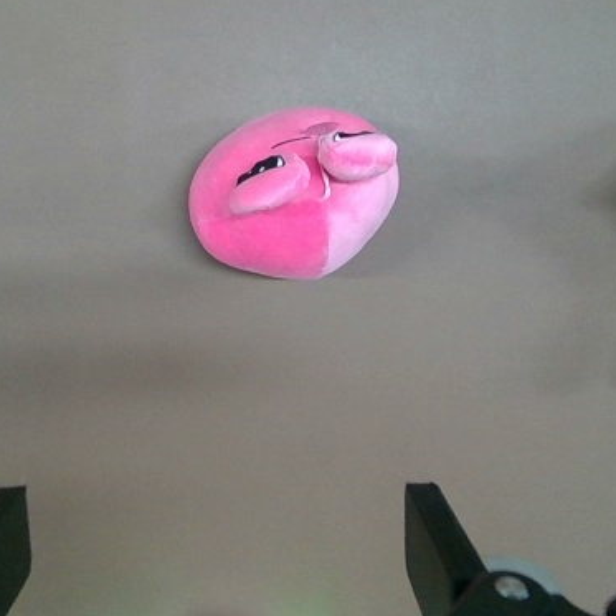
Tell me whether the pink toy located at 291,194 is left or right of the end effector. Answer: right
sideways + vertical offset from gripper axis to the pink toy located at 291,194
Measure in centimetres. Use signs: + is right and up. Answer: 3.7, 7.3
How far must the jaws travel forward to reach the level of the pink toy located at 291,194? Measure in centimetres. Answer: 31.5
